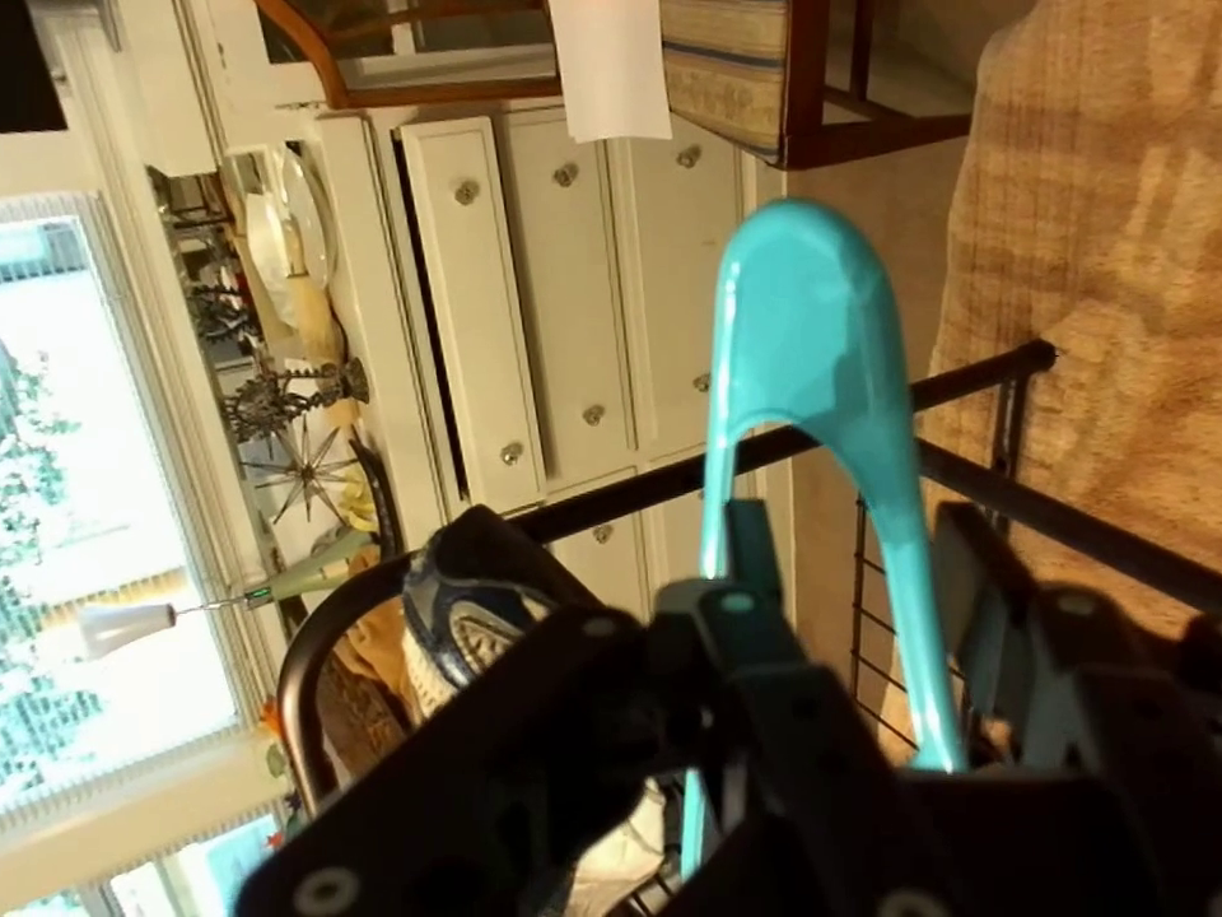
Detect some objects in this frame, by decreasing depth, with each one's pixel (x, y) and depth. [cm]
- white drawer cabinet: [674, 527]; 193.7 cm
- white drawer cabinet: [609, 558]; 187.2 cm
- white plate: [264, 232]; 183.9 cm
- metal starburst ornament: [307, 469]; 182.8 cm
- white drawer cabinet: [679, 199]; 173.1 cm
- white drawer cabinet: [563, 245]; 162.7 cm
- white plate: [299, 191]; 152.2 cm
- white drawer cabinet: [458, 201]; 148.0 cm
- white paper sheet: [610, 54]; 136.4 cm
- wooden chair: [752, 73]; 116.7 cm

